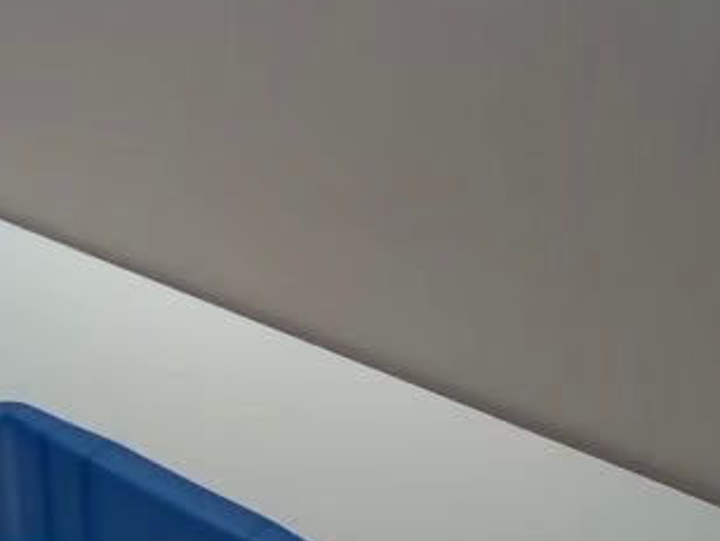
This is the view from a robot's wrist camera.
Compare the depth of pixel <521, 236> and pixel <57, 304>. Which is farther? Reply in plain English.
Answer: Pixel <57, 304> is the more distant one.
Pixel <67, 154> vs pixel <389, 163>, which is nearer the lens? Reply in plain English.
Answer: It looks like pixel <389, 163> is nearer.
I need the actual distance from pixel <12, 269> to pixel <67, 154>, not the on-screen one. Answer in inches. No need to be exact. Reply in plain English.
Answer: My estimate is 3 in.
